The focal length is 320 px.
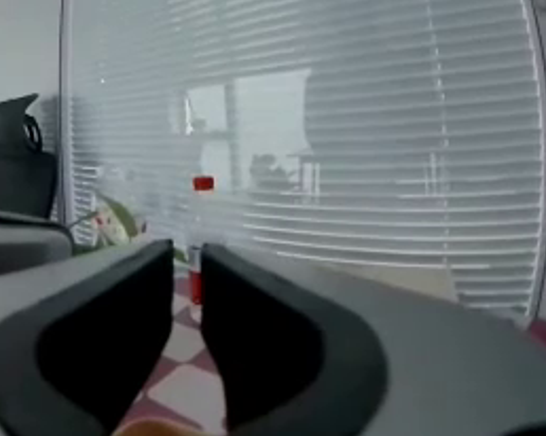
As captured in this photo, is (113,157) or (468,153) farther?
(113,157)

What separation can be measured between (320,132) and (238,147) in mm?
163

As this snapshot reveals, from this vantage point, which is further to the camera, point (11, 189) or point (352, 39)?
point (11, 189)

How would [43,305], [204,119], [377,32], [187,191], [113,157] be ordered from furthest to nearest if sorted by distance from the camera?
[113,157], [187,191], [204,119], [377,32], [43,305]

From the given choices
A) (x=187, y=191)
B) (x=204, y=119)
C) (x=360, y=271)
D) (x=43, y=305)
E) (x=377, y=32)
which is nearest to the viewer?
(x=43, y=305)

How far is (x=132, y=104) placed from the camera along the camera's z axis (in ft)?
2.219

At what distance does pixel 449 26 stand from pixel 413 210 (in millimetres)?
288

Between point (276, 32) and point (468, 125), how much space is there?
0.354 meters

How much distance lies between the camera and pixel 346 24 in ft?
1.526

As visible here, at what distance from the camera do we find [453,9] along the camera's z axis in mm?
402

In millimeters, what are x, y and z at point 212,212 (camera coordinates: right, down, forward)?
(-88, -6, 485)

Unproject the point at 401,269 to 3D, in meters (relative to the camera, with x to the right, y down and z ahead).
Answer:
(0.197, 0.086, 0.525)

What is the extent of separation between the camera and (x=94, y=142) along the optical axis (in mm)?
761

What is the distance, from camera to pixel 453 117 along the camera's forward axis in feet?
1.507

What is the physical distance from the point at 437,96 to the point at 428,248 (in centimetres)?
23.6

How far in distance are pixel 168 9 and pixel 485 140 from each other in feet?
2.157

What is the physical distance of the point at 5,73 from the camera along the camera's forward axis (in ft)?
2.832

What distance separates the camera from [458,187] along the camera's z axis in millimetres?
489

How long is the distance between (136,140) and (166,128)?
0.328 feet

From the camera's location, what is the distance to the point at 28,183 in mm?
719

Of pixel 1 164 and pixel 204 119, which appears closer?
pixel 204 119

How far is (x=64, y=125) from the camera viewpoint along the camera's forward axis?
0.789m

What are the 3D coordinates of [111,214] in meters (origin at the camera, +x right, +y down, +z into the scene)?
(-0.204, 0.006, 0.389)
